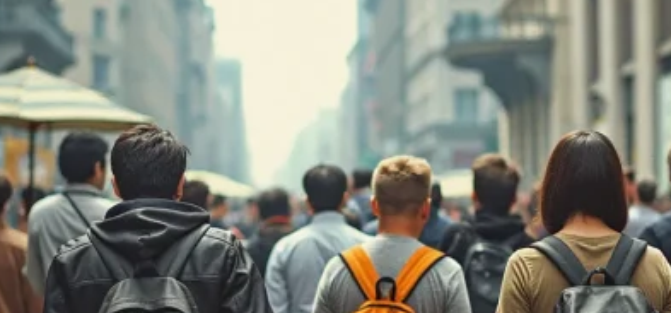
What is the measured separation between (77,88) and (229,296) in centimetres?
701

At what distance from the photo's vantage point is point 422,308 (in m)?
5.54

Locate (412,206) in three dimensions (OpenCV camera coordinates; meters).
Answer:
(0.30, 0.19, 5.81)

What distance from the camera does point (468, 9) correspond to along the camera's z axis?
259ft

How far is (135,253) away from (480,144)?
7376 cm

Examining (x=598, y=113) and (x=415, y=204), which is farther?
(x=598, y=113)

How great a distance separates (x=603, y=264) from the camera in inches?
189

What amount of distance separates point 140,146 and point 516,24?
145 feet

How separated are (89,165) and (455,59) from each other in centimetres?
3827

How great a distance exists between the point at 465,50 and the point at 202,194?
1392 inches

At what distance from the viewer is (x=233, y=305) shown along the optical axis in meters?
4.79

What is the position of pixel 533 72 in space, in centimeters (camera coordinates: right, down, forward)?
(584, -247, 4351)

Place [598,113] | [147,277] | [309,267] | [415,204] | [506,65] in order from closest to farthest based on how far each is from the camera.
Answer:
[147,277] < [415,204] < [309,267] < [598,113] < [506,65]

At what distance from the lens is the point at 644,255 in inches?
191

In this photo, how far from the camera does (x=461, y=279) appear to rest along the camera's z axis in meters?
5.66

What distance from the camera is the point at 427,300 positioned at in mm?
5554

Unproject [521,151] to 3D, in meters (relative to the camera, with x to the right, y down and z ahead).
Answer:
(6.21, -0.17, 49.21)

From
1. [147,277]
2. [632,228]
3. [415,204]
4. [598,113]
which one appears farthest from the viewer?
[598,113]

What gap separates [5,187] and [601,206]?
460 cm

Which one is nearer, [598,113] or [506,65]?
[598,113]

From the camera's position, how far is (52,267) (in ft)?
16.0

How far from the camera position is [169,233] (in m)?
4.78

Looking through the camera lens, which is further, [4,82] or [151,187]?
[4,82]
